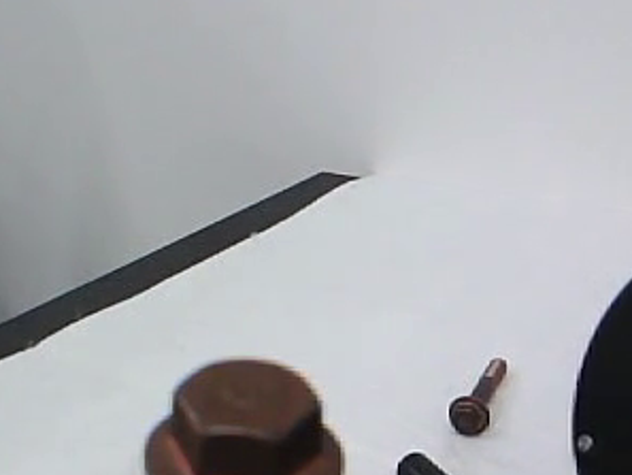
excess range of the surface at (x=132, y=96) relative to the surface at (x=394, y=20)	0.229 meters
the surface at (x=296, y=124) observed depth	0.928 meters
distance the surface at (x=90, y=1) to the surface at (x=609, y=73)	0.526 meters
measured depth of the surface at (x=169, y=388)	0.587 meters
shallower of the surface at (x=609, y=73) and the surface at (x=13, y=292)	the surface at (x=609, y=73)
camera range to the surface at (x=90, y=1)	1.032 meters
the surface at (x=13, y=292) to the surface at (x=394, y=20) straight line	0.739 meters
